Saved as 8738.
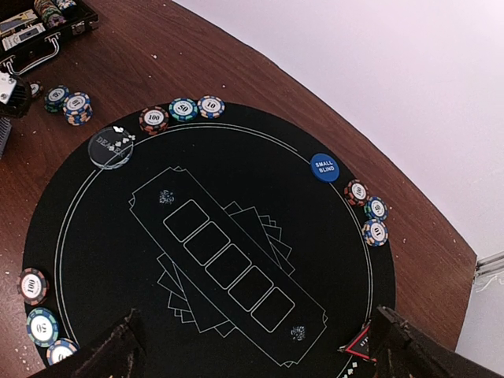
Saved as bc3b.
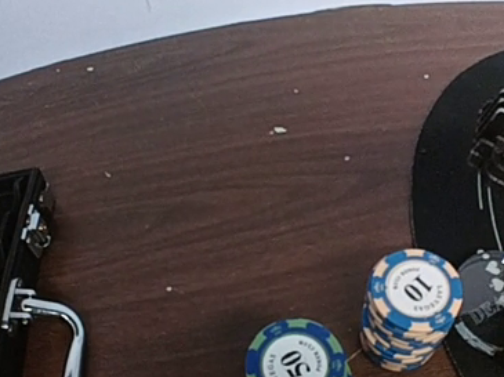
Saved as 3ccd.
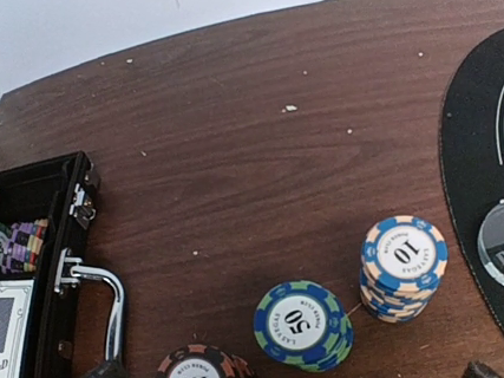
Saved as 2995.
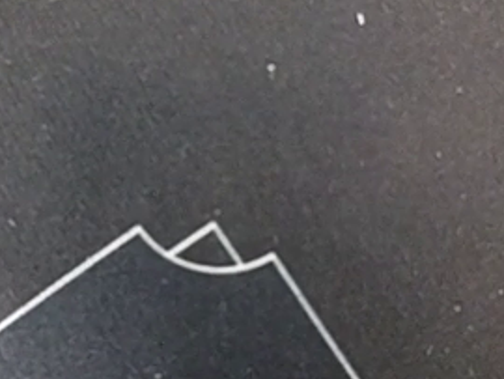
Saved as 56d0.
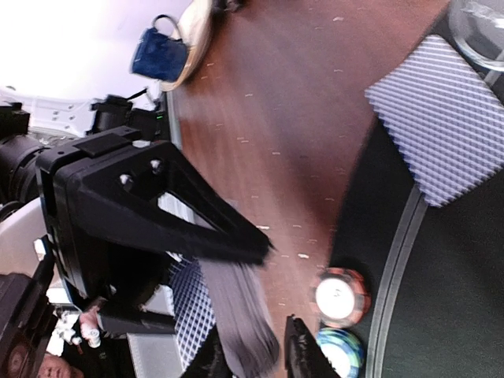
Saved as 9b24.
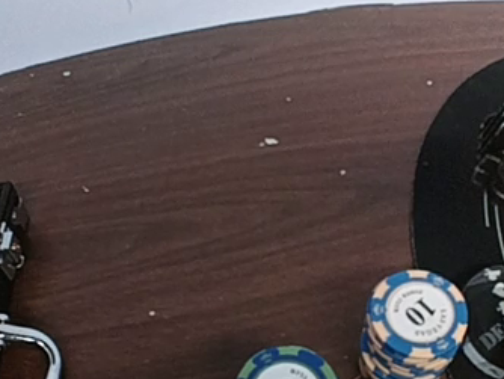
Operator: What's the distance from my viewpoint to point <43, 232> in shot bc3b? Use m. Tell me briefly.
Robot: It's 0.271 metres away.
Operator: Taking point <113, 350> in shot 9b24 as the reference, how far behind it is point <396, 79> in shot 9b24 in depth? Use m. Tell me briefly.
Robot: Just about 0.134 metres.
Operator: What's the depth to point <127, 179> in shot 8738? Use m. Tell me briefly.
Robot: Estimated at 0.297 metres.
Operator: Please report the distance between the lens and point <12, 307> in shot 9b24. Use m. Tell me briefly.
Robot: Approximately 0.268 metres.
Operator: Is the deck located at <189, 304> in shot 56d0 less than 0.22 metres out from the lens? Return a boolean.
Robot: true
